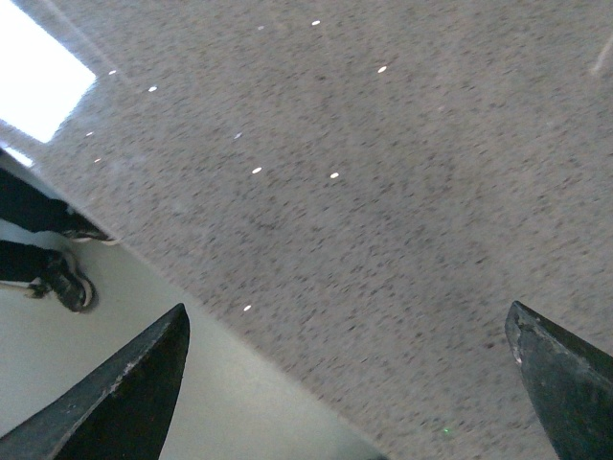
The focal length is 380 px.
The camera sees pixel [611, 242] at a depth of 198 mm.
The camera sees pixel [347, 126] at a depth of 252 mm.
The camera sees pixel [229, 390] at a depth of 1059 mm.
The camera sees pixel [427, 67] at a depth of 253 mm.
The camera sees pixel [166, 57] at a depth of 305 mm.
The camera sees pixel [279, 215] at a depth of 243 mm.
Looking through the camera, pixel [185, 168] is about 268 mm away.
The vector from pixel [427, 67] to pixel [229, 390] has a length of 1016 mm.
